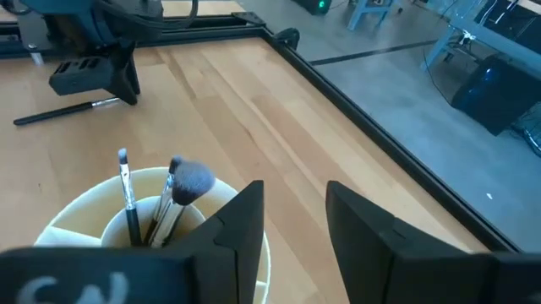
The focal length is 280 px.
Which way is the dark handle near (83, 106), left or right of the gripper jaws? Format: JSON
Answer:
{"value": "left"}
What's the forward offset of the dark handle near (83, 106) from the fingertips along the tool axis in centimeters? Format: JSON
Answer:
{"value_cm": 27.1}
